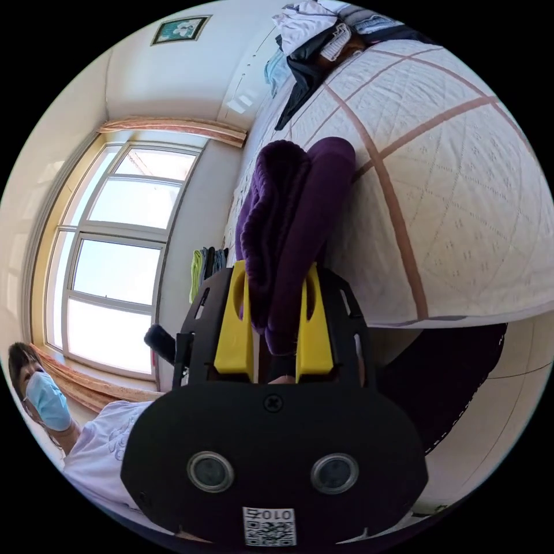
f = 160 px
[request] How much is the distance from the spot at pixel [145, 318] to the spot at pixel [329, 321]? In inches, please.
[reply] 60.9 in.
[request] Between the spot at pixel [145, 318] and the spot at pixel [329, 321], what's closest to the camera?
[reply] The spot at pixel [329, 321].
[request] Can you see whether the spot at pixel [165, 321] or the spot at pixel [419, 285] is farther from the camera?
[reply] The spot at pixel [165, 321].
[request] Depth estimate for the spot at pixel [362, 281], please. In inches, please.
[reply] 5.8 in.
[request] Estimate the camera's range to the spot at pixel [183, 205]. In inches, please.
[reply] 46.6 in.
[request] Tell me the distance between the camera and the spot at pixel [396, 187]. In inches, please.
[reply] 4.1 in.
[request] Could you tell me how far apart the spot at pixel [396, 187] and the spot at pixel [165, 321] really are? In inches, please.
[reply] 54.7 in.
